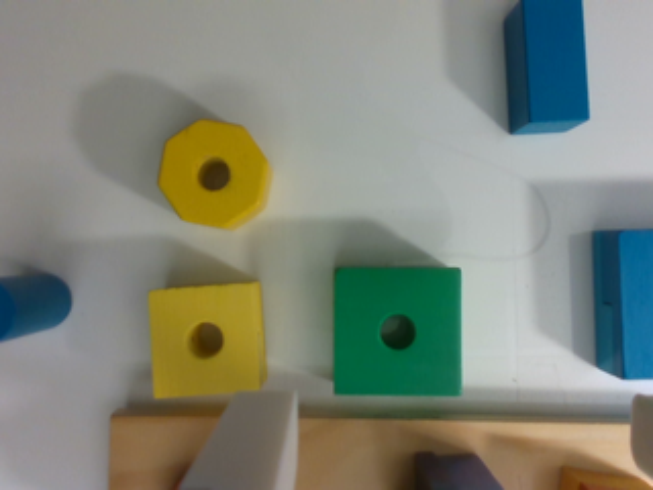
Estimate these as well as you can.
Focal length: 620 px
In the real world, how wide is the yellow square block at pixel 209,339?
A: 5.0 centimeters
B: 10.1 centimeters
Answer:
A
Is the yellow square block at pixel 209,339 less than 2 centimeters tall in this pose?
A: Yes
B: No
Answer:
B
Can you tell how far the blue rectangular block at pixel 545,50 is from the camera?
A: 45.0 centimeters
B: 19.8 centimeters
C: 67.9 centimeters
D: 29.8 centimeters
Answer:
D
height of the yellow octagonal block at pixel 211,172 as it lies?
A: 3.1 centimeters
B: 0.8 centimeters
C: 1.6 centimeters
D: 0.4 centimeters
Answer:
A
